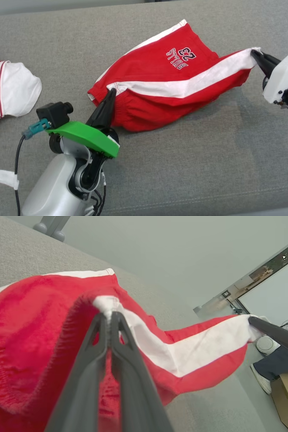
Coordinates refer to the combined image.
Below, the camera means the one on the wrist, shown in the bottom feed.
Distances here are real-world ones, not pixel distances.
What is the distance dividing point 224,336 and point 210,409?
0.638ft

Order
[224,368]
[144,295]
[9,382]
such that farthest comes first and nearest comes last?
[144,295]
[224,368]
[9,382]

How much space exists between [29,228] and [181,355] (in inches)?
12.89

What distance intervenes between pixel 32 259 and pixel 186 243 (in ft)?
2.51

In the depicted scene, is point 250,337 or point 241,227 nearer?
point 250,337

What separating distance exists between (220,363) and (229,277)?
3.550 ft

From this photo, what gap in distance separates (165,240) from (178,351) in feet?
2.33

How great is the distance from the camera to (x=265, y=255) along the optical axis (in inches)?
46.34

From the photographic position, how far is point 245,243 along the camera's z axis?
3.438 feet

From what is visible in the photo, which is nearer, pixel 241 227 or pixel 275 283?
pixel 241 227

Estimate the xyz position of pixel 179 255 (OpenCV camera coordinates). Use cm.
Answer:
(15.7, -30.3, 95.6)

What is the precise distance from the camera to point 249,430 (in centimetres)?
52.4

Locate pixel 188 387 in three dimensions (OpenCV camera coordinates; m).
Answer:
(0.043, 0.062, 0.225)

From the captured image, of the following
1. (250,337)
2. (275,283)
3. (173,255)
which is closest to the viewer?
(250,337)

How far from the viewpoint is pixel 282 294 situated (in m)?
3.67

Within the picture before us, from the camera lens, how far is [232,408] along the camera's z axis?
0.51 m

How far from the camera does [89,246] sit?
0.74 meters

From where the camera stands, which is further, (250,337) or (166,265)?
(166,265)

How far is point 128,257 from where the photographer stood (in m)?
0.86

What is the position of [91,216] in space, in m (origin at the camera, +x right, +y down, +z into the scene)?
(-0.168, -0.353, 0.651)

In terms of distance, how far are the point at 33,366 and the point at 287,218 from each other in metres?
1.22

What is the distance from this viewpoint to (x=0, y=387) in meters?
0.15

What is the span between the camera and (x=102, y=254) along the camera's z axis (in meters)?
0.79
